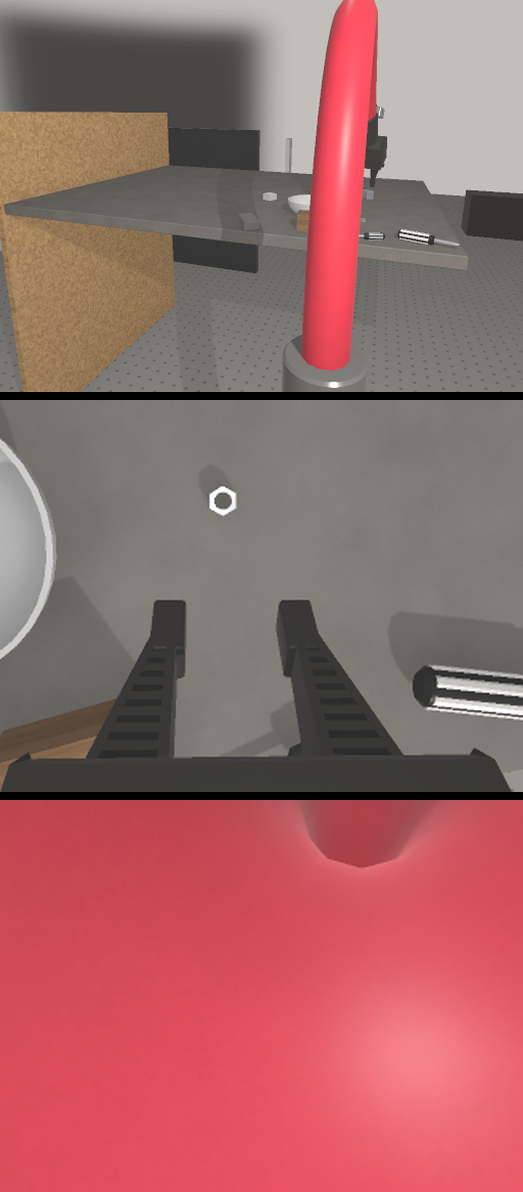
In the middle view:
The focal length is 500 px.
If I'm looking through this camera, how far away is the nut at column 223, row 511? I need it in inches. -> 9.7 inches
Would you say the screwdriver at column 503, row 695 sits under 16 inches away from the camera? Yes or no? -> yes
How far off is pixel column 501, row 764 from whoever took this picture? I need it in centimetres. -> 29.6 centimetres
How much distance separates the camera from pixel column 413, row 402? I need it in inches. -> 9.8 inches
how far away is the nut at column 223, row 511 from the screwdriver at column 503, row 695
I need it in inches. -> 6.6 inches
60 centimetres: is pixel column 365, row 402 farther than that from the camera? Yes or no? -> no
